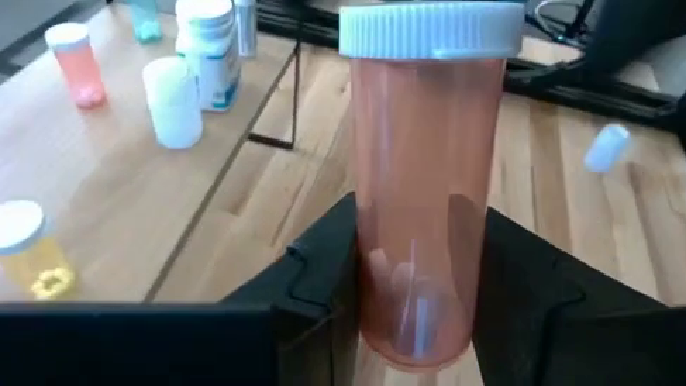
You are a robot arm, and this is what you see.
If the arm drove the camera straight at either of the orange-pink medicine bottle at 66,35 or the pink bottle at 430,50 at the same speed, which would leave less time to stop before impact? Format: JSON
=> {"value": "the pink bottle"}
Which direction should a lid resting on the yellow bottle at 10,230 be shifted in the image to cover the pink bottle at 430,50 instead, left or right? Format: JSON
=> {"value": "right"}
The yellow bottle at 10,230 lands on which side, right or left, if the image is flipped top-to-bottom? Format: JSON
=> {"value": "left"}
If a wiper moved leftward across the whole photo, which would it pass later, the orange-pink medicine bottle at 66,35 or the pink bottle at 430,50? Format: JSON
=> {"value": "the orange-pink medicine bottle"}
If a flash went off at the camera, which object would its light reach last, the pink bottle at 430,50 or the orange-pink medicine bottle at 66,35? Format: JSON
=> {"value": "the orange-pink medicine bottle"}
